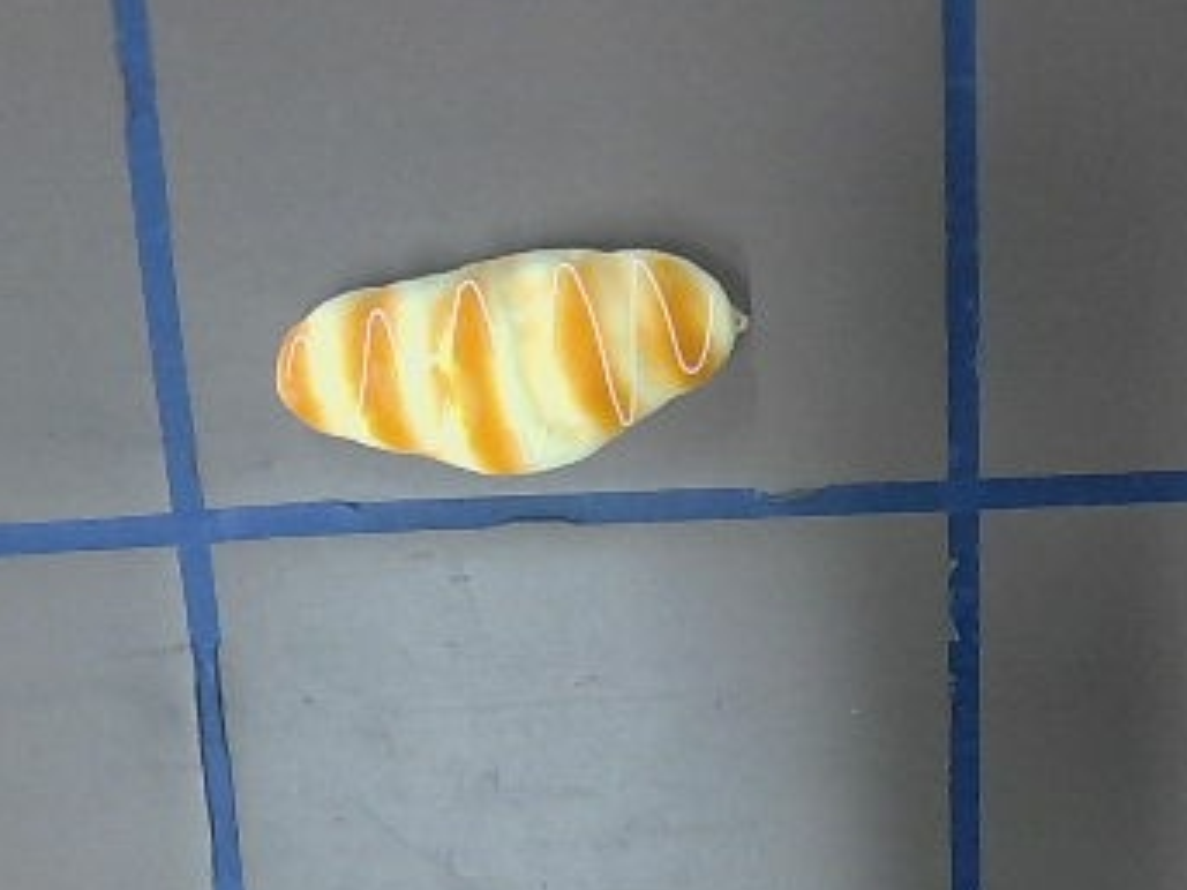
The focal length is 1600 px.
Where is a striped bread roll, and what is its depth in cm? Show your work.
Position in the image: (510, 361)
Edges: (292, 411), (746, 320)
Size in the image = sqrt((746 - 292)^2 + (411 - 320)^2) = 463 px
True size: about 13.8 cm
Distance from the camera = focal length * true size / size in the image = 1600 * 13.8 / 463 = 47.7 cm
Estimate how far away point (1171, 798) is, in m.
0.516
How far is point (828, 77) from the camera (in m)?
0.471
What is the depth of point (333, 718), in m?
0.510
